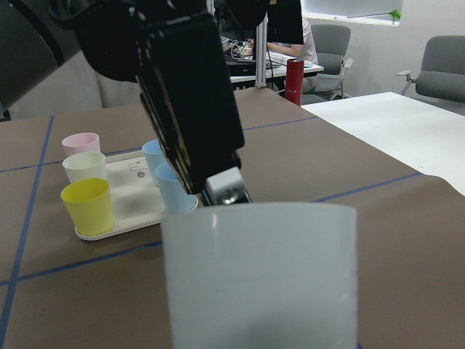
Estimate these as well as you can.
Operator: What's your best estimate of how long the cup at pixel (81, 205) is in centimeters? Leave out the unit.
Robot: 9.7
